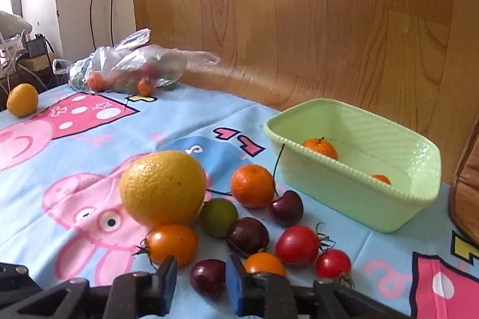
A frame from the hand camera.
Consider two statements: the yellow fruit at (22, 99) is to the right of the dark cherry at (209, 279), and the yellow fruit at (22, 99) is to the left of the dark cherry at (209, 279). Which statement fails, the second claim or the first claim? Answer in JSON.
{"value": "the first claim"}
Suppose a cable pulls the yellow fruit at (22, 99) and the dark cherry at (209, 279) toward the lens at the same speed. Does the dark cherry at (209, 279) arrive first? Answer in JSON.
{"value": "yes"}
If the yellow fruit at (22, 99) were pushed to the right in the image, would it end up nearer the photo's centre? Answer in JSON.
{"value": "yes"}
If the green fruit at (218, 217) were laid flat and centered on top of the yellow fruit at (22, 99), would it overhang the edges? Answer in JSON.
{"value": "no"}
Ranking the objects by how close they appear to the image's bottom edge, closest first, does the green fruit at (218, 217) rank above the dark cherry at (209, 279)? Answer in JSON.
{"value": "no"}
